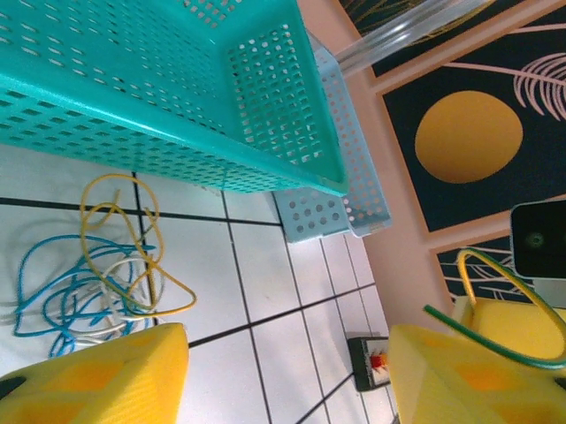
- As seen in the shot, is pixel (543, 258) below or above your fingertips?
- Above.
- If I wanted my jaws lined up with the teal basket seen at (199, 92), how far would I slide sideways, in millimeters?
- Left by 88 mm.
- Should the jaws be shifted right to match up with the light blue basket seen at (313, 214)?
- Yes.
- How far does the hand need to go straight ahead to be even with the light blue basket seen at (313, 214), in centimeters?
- 28.7 cm.
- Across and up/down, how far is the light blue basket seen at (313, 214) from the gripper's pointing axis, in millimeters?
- Right by 33 mm, then down by 105 mm.
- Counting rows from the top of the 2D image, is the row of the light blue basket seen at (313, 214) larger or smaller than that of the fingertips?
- Smaller.
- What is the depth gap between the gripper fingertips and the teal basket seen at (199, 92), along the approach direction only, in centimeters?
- 30.8 cm.
